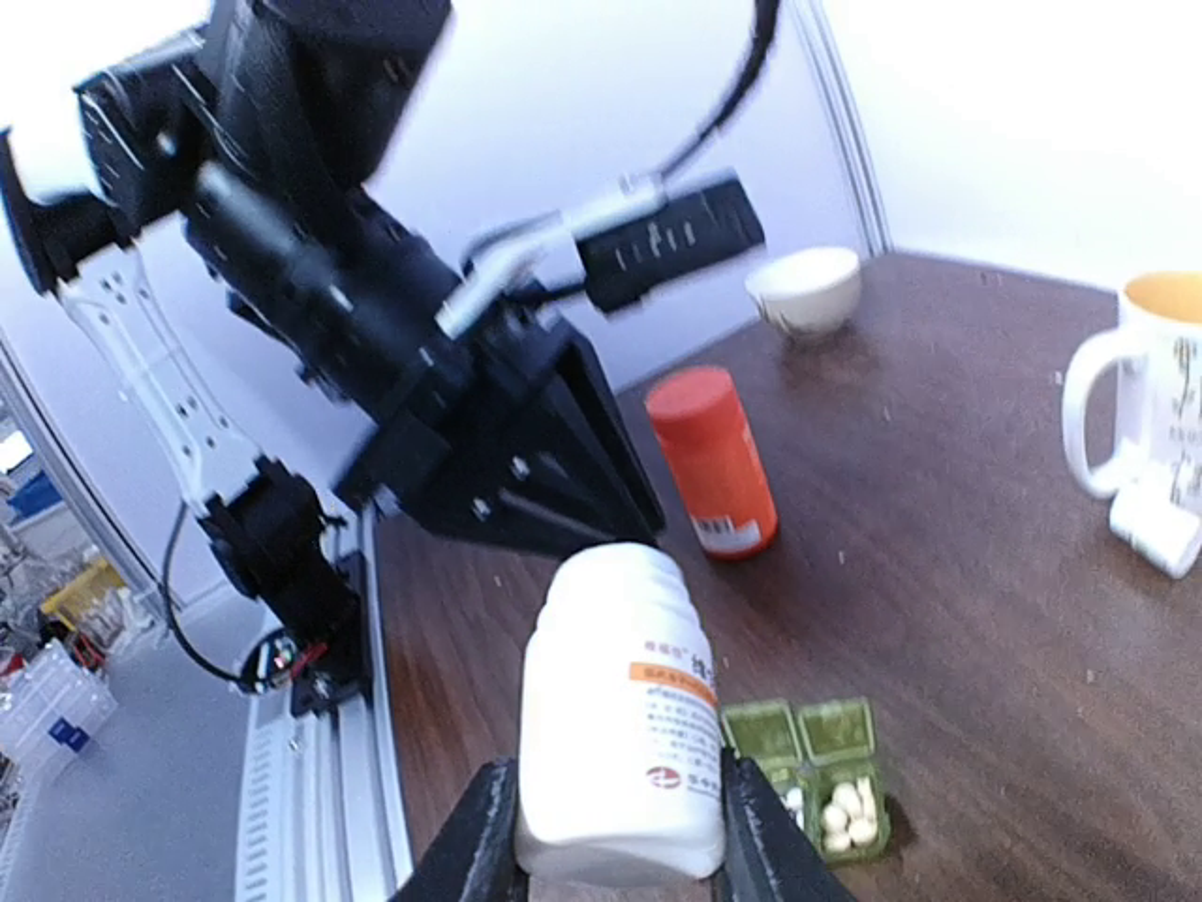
To bring the white bottle @ <620, 771> into the middle of the view after focusing on the white cap @ <1161, 530>, should I tell the operator to pan right or left?
A. left
B. right
Answer: A.
Which side of the white cap @ <1161, 530>, right or left in the image, would need padding to protect it from a sideways knock against the orange bottle @ <695, 408>?
A. right
B. left
Answer: B.
